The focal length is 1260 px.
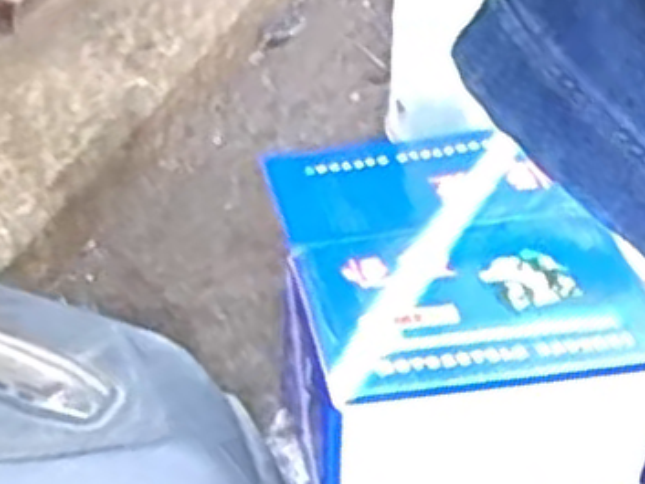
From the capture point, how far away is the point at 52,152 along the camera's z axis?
735mm

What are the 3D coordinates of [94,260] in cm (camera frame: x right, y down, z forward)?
(-13.2, 1.0, 72.7)

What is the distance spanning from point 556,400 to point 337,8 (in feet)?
1.645

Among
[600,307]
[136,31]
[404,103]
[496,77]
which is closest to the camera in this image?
[496,77]

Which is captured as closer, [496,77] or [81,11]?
[496,77]

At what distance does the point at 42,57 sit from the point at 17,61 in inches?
0.66

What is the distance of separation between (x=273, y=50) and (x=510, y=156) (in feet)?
1.073

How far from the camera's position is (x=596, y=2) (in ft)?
0.658

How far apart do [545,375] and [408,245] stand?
0.296ft

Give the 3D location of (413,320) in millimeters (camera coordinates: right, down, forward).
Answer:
(39, 34, 545)

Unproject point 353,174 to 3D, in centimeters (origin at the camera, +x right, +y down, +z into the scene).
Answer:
(1.6, -3.4, 63.7)

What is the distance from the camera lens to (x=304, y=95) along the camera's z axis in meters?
0.874

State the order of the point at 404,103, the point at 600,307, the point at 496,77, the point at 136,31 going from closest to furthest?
the point at 496,77, the point at 600,307, the point at 404,103, the point at 136,31

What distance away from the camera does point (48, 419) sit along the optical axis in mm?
558

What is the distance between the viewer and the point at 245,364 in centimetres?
66.5

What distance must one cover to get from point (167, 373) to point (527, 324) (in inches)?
6.50

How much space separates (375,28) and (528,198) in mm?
363

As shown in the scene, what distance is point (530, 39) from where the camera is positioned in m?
0.213

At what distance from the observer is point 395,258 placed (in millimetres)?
574

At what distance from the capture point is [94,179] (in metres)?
0.747

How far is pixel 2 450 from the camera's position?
53.9cm

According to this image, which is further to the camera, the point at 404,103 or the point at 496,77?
the point at 404,103
